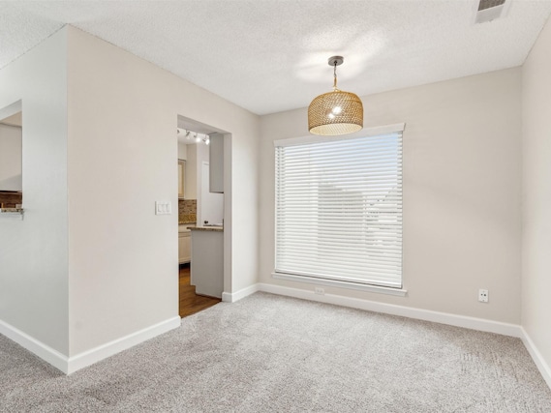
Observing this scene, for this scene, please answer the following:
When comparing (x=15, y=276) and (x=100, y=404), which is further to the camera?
(x=15, y=276)

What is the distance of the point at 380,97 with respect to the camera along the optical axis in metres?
3.62

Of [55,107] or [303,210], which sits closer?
[55,107]

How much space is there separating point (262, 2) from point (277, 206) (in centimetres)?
266

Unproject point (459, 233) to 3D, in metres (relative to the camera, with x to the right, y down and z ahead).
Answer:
(1.83, 0.27, 3.21)

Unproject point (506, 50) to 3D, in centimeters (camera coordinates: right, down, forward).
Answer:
(192, -130, 269)

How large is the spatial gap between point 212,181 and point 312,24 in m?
2.44

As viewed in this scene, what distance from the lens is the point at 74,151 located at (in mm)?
2242

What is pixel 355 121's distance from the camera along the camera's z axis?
8.18 ft

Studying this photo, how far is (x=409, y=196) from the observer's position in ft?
11.4

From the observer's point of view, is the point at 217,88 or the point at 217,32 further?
the point at 217,88

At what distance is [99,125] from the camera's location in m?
2.41

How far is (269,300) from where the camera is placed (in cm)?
399

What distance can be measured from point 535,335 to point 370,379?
1.41m

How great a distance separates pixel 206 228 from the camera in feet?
14.1

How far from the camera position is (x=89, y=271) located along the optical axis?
2.33 m

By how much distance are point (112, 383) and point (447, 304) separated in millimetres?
3100

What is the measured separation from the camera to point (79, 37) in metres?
2.29

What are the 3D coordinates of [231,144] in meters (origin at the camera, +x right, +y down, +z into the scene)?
(-0.56, -0.78, 3.95)

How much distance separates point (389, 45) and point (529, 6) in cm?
87

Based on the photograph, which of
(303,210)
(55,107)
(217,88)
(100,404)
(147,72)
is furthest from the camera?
(303,210)

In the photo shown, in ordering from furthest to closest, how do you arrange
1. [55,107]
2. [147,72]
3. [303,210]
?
[303,210], [147,72], [55,107]

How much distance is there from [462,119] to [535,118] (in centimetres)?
68
